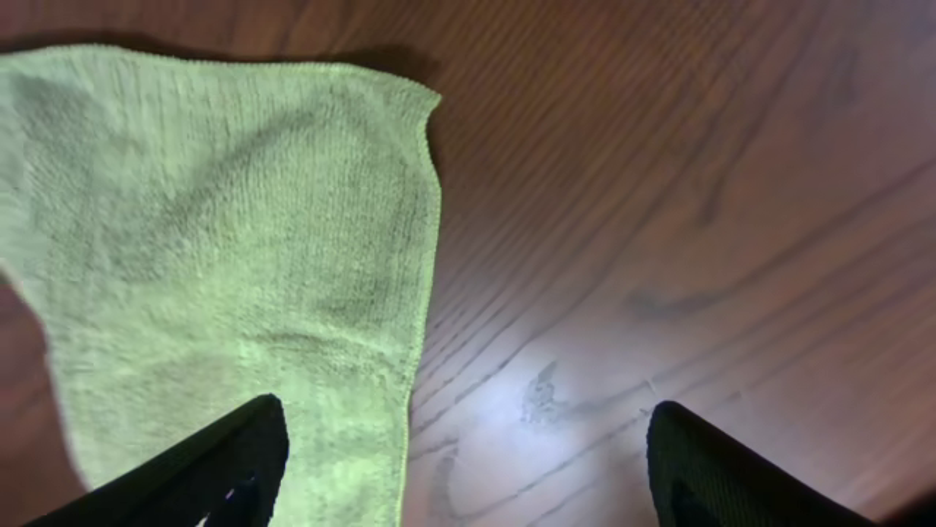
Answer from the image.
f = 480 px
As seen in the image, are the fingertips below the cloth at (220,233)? yes
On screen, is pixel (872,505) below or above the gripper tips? below
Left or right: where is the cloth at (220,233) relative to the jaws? left
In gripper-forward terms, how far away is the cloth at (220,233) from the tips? 14.3 centimeters
